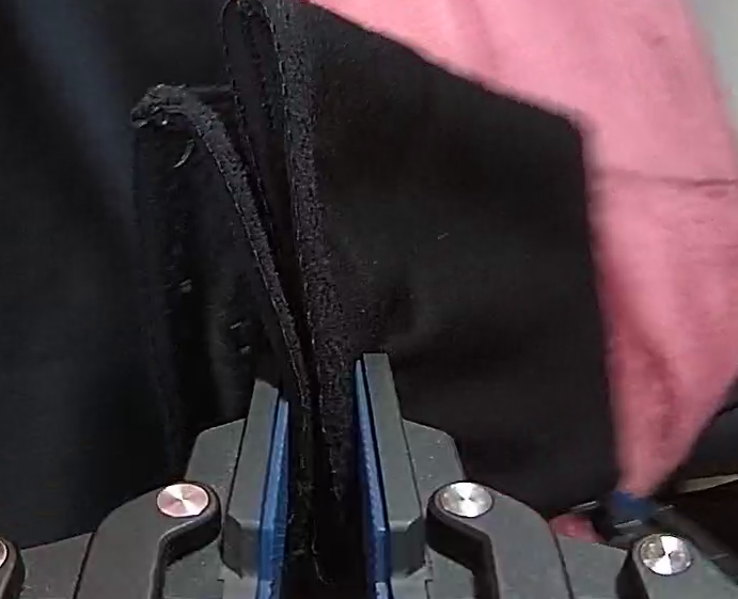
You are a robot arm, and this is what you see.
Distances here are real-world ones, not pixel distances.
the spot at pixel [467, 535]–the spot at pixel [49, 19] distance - 21.4 cm
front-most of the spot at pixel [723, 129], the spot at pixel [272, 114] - the spot at pixel [272, 114]
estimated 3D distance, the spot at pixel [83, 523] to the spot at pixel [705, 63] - 134.2 cm
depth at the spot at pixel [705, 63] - 114.6 cm
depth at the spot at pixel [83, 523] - 17.4 cm
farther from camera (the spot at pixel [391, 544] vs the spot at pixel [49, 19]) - the spot at pixel [49, 19]
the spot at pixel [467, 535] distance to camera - 8.0 cm
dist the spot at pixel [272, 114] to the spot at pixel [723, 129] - 125.2 cm
